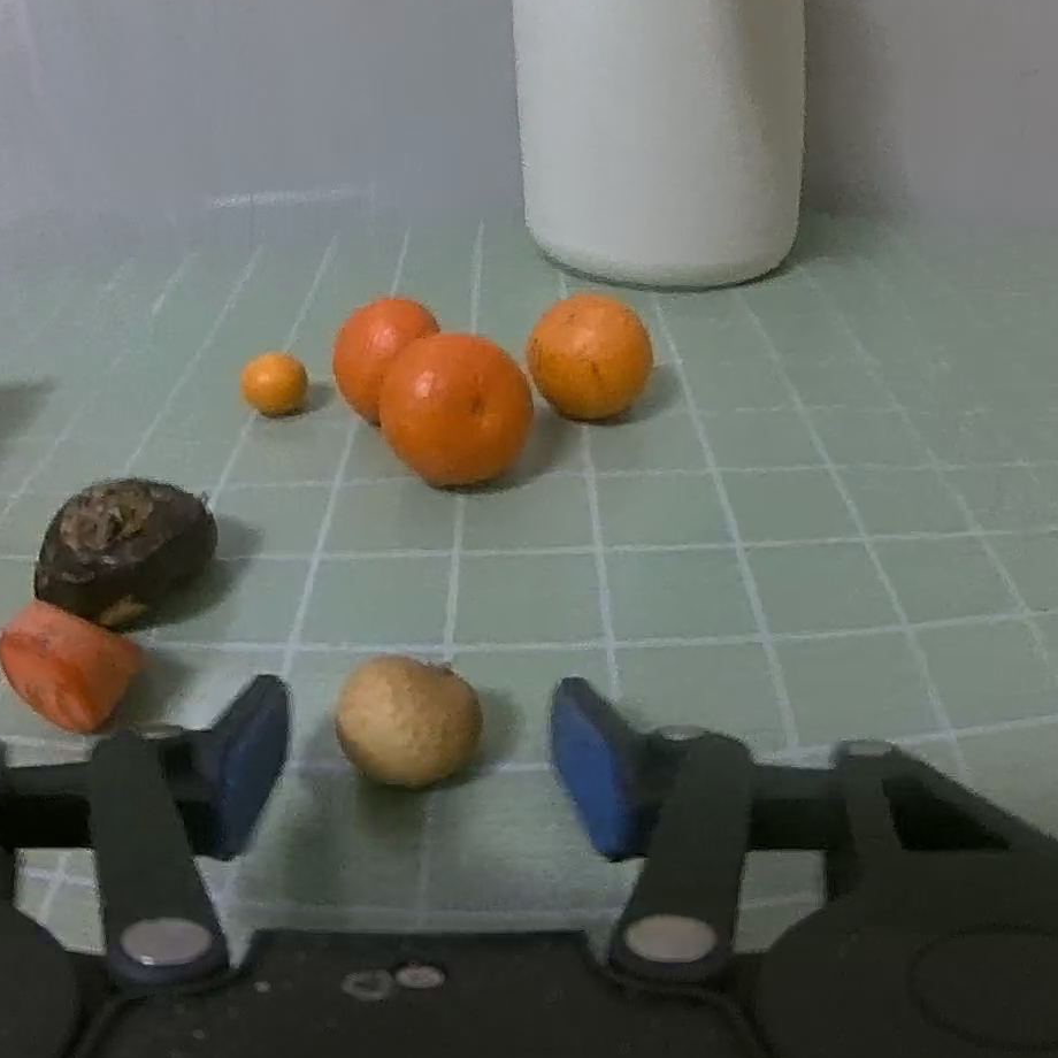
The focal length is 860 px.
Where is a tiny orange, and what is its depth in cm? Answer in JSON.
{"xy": [275, 384], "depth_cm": 27.5}
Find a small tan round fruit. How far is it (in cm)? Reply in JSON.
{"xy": [409, 722], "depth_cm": 14.8}
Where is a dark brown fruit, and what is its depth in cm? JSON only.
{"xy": [127, 556], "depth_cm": 19.3}
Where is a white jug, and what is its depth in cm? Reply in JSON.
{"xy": [661, 46], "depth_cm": 27.8}
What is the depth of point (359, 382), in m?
0.26
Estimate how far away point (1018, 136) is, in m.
0.37
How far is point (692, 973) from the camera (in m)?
0.05
